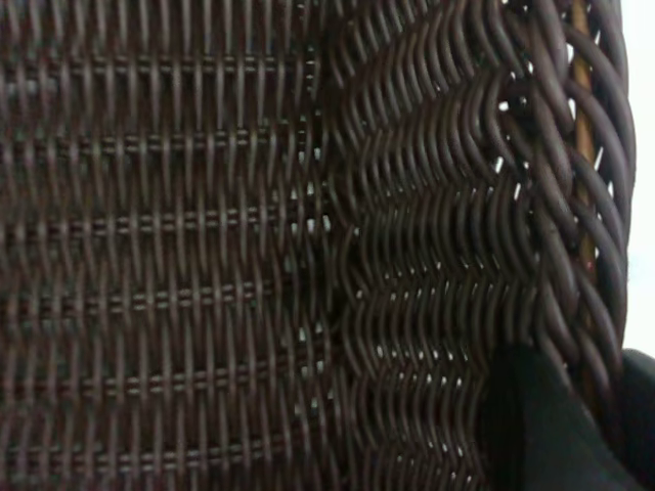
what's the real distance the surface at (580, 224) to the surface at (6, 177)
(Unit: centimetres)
18.7
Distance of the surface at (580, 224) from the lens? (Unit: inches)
4.5
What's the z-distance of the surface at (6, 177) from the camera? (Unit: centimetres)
21.5
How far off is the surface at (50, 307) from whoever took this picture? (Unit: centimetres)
21.7
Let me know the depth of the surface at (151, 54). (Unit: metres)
0.219
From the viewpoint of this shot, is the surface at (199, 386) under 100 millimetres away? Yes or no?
No.
